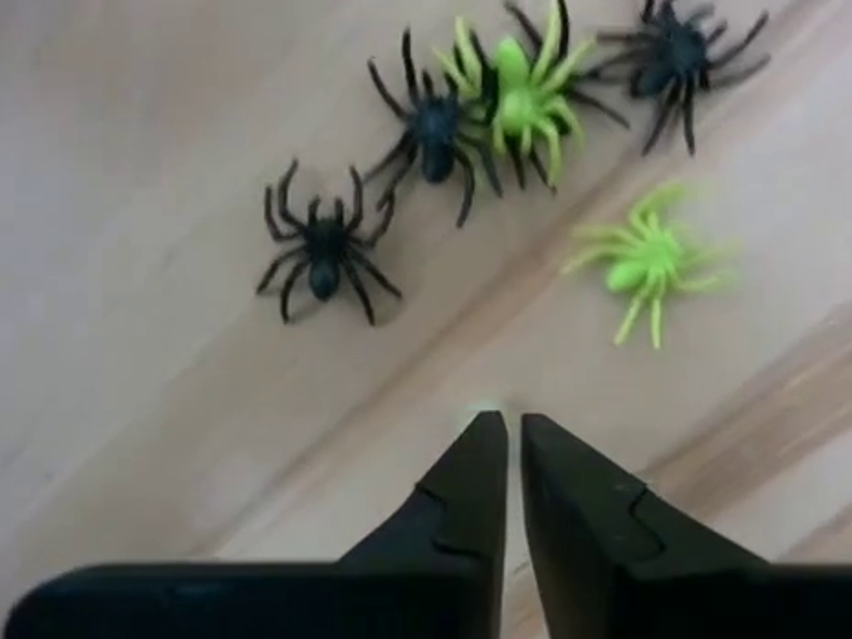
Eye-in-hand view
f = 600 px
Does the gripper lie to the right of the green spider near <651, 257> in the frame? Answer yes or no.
No.

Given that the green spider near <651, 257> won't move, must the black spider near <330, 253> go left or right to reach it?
right

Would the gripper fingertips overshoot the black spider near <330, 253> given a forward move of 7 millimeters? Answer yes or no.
No.

